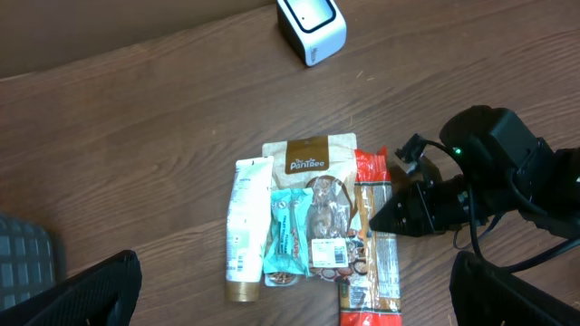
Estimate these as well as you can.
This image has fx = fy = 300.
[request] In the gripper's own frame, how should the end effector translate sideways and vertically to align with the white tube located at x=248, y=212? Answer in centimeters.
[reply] You'd move 6.4cm left and 19.1cm down.
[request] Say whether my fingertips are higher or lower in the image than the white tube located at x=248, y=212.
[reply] In the image, the fingertips appear lower than the white tube located at x=248, y=212.
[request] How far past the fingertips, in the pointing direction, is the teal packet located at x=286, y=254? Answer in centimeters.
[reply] Roughly 25.1cm.
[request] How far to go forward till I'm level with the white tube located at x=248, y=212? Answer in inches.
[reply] Approximately 11.7in.
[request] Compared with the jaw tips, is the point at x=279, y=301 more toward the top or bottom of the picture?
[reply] The point at x=279, y=301 is closer to the bottom edge than the jaw tips.
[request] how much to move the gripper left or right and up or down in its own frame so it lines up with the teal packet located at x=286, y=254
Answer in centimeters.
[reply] Go 0.6cm left and 23.1cm down.
